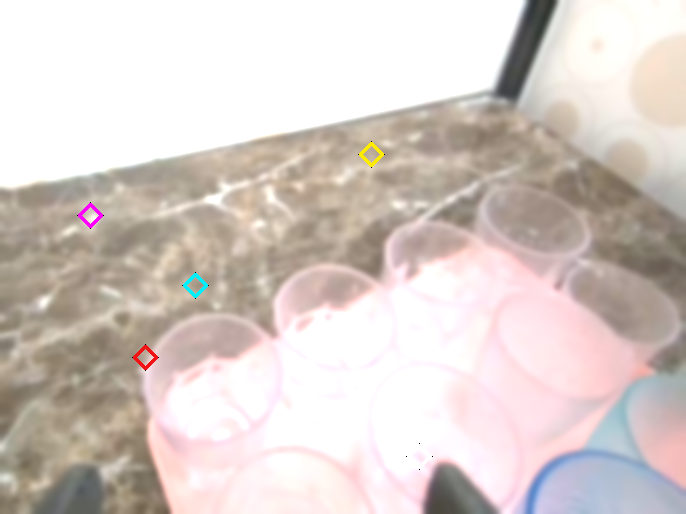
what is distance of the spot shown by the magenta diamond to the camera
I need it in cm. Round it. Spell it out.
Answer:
forty-eight centimetres
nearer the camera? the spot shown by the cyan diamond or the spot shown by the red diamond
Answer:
the spot shown by the red diamond
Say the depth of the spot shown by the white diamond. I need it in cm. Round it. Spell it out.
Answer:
thirty-six centimetres
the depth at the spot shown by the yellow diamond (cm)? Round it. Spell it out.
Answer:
sixty-three centimetres
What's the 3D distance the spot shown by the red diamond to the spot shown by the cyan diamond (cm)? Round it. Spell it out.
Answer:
eight centimetres
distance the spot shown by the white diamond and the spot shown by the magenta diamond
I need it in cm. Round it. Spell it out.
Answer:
thirty-nine centimetres
